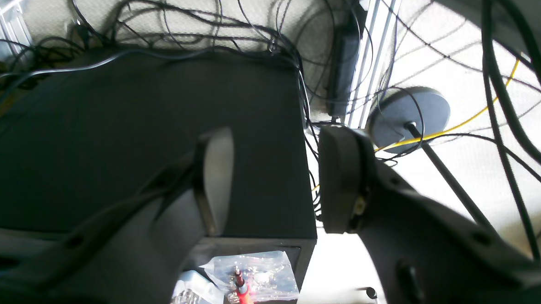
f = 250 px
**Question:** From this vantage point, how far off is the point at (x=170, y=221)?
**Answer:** 79 mm.

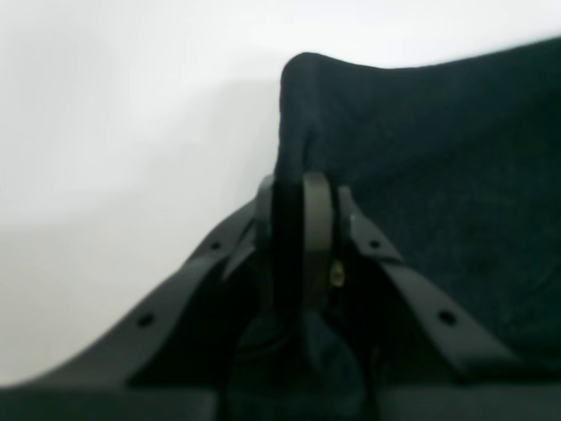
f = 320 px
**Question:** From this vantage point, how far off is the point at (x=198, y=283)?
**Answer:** 73 mm.

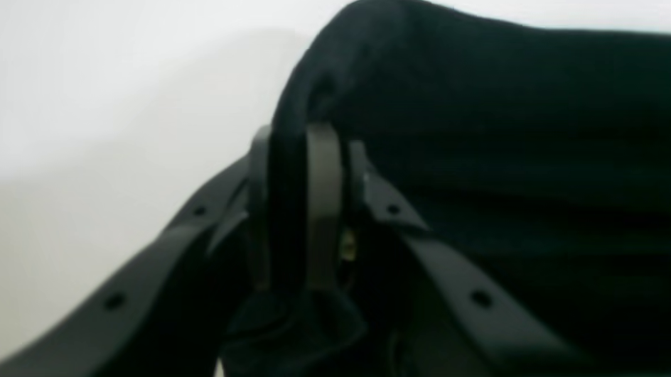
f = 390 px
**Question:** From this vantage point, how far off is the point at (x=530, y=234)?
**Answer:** 150 mm.

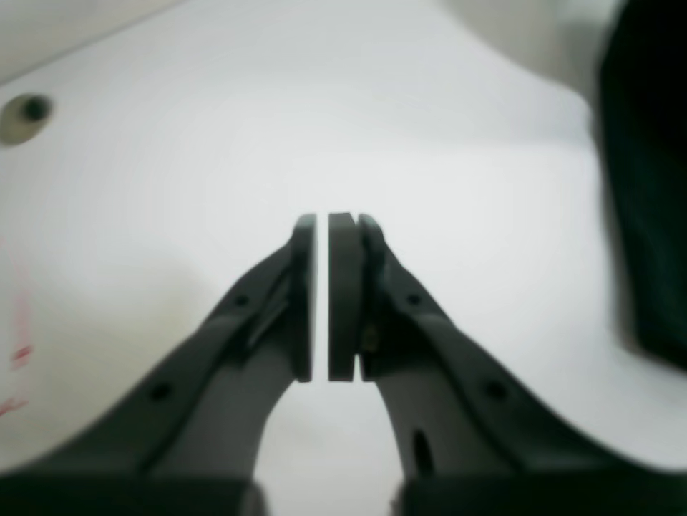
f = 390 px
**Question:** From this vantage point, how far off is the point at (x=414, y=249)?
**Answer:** 276 mm.

